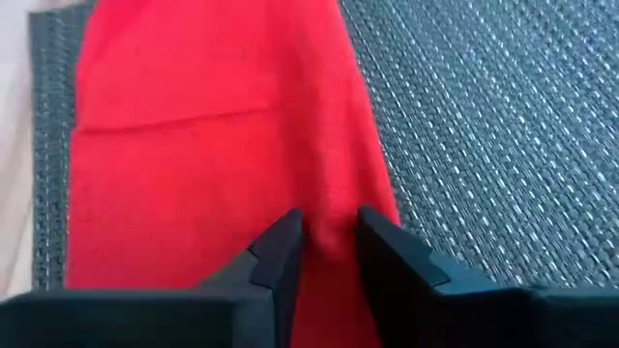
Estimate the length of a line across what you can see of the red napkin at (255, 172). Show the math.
Real span: about 12.2 cm
Opposite edges: (71, 168), (387, 175)
Apparent span = sqrt((387 - 71)^2 + (175 - 168)^2) = 316 px
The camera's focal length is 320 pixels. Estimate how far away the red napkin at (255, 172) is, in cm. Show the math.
Depth = focal length * real span / apparent span = 320 * 12.2 / 316 = 12.4 cm
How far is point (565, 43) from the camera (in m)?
0.143
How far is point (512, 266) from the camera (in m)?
0.107
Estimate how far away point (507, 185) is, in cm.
11.8
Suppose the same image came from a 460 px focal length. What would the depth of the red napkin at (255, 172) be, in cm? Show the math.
Depth = focal length * real span / apparent span = 460 * 12.2 / 316 = 17.8 cm
